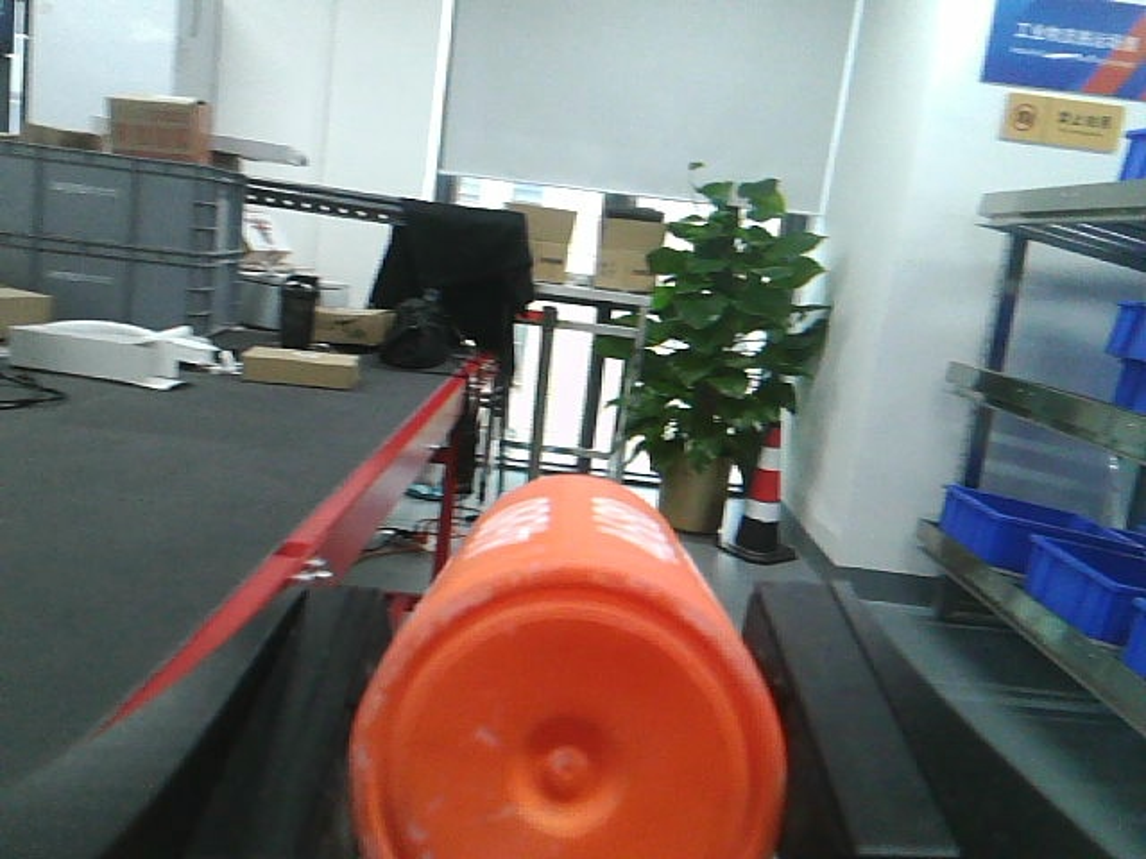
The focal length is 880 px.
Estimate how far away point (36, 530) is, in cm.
95.2
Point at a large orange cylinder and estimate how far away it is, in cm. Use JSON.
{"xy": [573, 716], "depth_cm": 8.9}
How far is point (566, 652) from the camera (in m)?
0.089
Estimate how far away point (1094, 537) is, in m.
2.487
